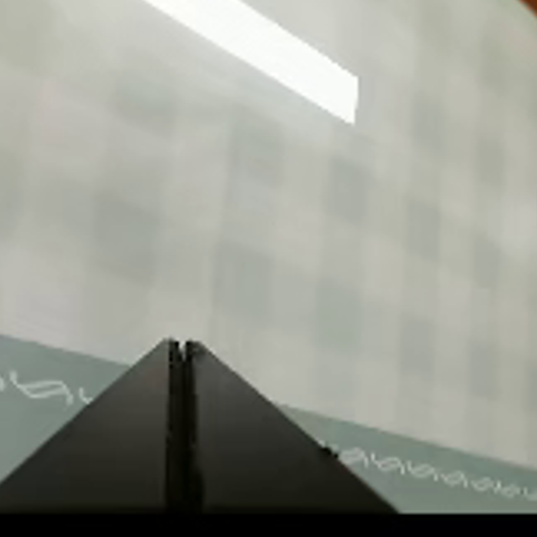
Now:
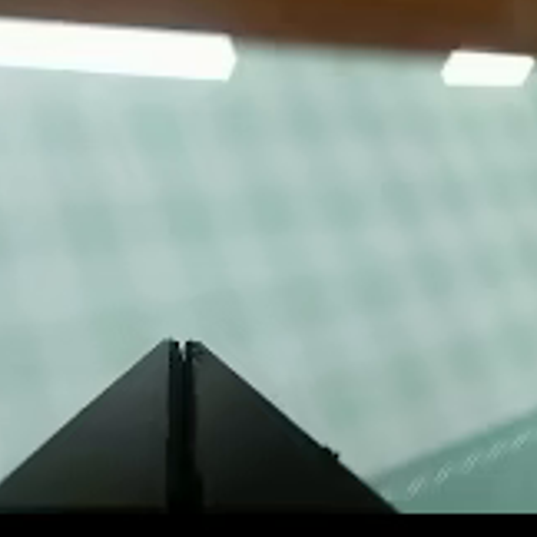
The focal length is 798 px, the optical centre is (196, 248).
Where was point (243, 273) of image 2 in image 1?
[458, 175]
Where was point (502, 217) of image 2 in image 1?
out of view
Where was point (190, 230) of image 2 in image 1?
[430, 112]
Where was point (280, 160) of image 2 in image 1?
[513, 105]
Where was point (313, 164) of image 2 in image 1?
[536, 125]
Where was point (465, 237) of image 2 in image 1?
out of view
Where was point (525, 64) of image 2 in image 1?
out of view
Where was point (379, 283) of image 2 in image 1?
out of view
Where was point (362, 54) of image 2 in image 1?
out of view
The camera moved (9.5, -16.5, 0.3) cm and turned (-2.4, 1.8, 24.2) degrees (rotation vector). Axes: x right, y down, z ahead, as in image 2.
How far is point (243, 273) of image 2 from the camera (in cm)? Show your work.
In image 1: (458, 175)
Lens distortion: small
Corrected for the turn = (458, 175) rotated by (2.4, -1.8, -24.2) degrees = (373, 47)
Parallax in y = 47 - 273 = -226 px
Pixels from centre = 47 - 248 = -201 px
Depth = (focal length * move down - pixels from centre * move ahead) / parallax = (798 * (-16.5) - (-201) * 0.3) / (-226) = (-13167 - (-60.3)) / (-226) = -13106.7 / (-226) = 58.0 cm
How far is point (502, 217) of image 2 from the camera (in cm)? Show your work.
In image 1: out of view, so can't triangulate
Estimated depth: about 78.8 cm
